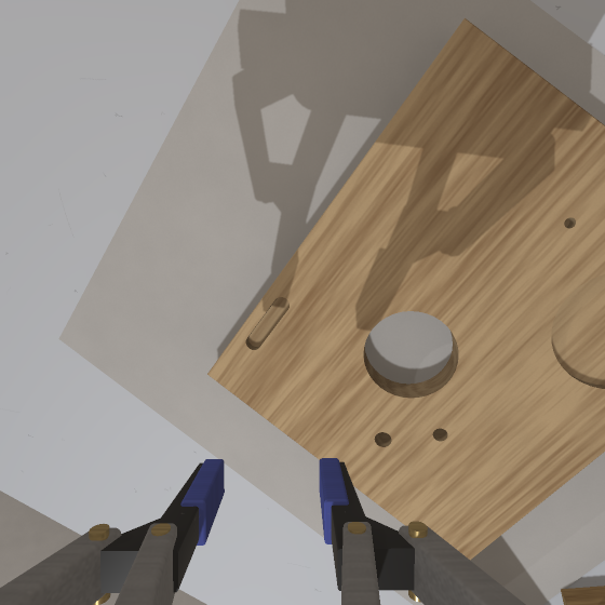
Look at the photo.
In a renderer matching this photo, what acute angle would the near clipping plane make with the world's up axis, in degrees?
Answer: 73 degrees
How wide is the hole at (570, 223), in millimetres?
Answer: 5 mm
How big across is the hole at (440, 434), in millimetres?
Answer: 7 mm
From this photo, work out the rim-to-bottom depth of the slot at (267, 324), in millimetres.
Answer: 5 mm
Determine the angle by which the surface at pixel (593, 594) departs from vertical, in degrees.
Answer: 0 degrees
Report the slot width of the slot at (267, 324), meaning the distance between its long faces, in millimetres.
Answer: 8 mm
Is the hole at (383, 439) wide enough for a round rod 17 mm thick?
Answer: no
